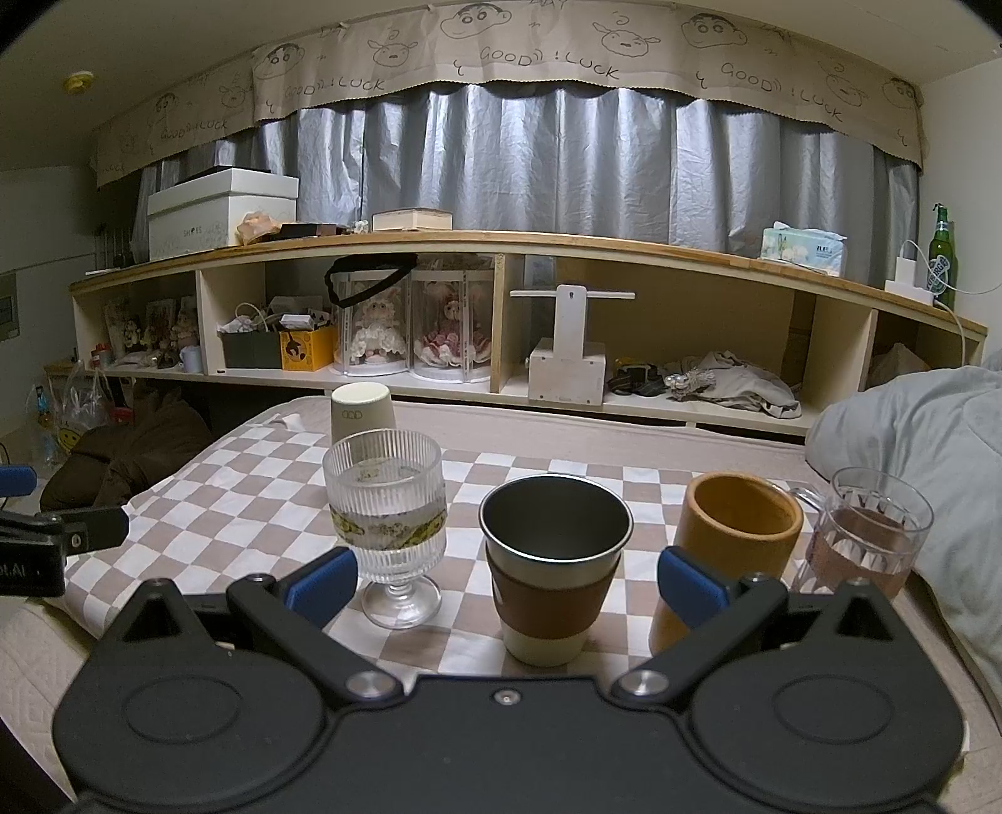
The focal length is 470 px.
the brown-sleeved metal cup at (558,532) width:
6.9 centimeters
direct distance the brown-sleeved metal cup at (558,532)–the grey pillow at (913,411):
58.6 centimeters
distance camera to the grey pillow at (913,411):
48.2 centimeters
